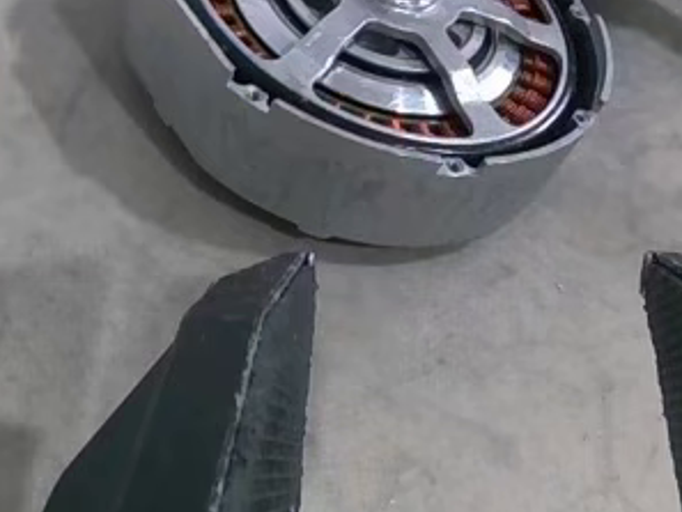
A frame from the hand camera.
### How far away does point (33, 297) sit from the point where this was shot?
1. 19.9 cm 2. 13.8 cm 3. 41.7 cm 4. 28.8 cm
2.

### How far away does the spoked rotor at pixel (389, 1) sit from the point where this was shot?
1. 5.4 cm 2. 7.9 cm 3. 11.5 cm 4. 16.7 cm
4.

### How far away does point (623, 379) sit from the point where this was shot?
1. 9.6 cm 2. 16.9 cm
2.

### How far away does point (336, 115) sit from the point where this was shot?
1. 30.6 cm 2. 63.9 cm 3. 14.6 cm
3.

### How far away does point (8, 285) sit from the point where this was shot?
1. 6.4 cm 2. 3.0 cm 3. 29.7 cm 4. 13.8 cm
4.

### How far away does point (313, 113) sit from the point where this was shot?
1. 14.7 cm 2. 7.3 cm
1.

